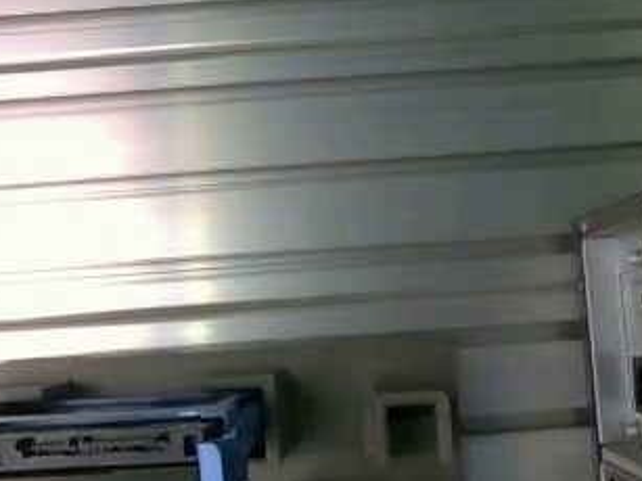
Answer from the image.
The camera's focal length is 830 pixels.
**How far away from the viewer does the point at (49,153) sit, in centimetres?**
38.3 cm.

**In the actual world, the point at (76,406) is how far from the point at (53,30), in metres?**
0.174 m.

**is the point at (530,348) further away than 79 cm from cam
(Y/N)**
N.

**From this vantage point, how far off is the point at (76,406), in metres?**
0.343 m.

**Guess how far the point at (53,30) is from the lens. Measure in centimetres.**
38.9 cm.

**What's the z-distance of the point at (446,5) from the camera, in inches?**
15.3 in.

